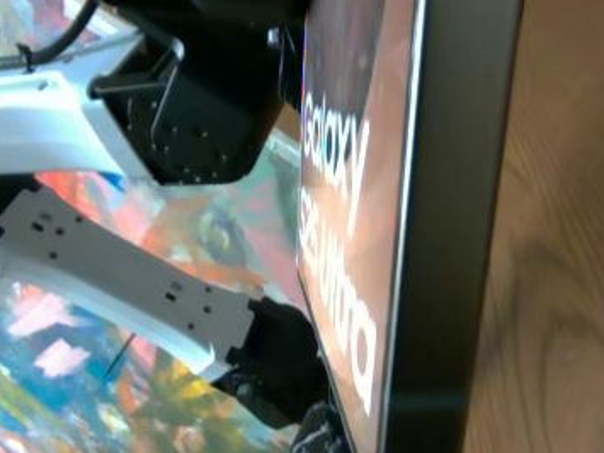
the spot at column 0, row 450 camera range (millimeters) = 1557
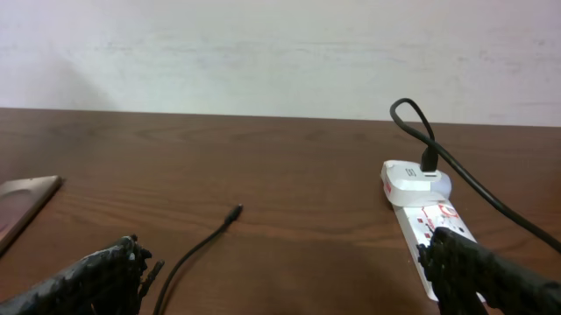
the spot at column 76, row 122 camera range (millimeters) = 624
